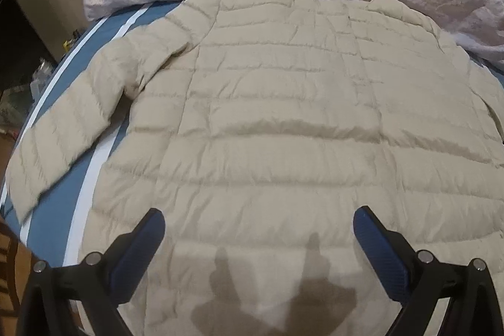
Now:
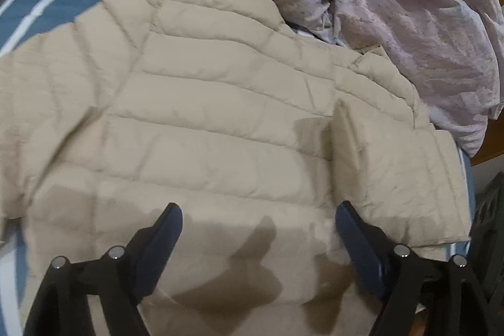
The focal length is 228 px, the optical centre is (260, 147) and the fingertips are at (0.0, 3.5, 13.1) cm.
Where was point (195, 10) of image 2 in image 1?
out of view
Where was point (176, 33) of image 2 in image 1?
[235, 8]
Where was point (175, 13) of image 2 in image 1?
out of view
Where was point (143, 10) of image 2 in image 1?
[211, 1]
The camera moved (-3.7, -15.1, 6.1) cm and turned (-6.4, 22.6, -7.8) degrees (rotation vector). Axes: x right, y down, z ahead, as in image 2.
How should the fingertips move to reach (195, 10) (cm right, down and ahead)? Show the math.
Same point in image 1: out of view, so can't triangulate
Estimated depth ≈ 18.8 cm
Right of the camera ≈ -6.4 cm
Down from the camera ≈ -13.5 cm
From the fingertips = (right, down, depth) - fingertips = (-6.4, -13.5, 18.8) - (0.0, 3.5, 13.1) = (-6.4, -17.0, 5.7) cm
Between the fingers? no
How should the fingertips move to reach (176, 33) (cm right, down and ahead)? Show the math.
Same point in image 1: (235, 8)
Lens distortion: too large to triangulate
Estimated depth ≈ 18.2 cm
Right of the camera ≈ -7.8 cm
Down from the camera ≈ -10.6 cm
From the fingertips = (right, down, depth) - fingertips = (-7.8, -10.6, 18.2) - (0.0, 3.5, 13.1) = (-7.8, -14.1, 5.1) cm
Between the fingers? no
